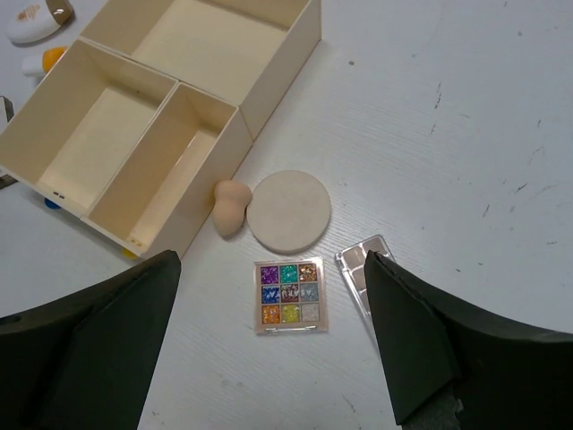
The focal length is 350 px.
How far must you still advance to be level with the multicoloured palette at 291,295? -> 3.1 inches in the pointing direction.
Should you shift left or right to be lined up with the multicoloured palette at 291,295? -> Right.
